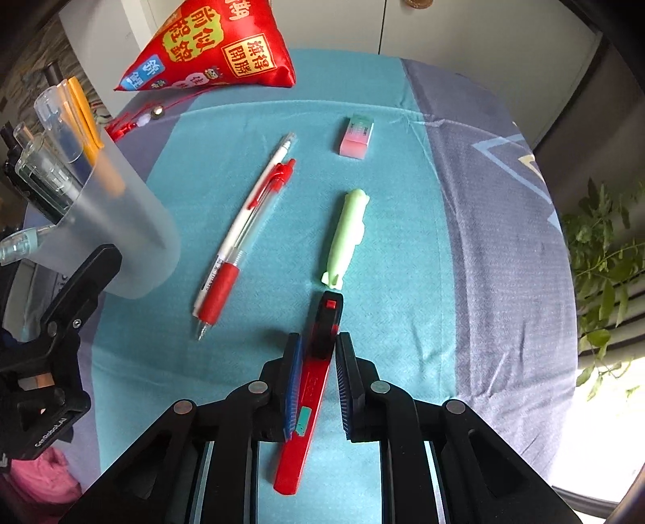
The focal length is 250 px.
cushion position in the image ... not found
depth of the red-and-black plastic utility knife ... 0.12 m
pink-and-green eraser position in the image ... (357, 135)
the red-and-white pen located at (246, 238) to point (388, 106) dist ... 0.19 m
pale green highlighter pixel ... (347, 238)
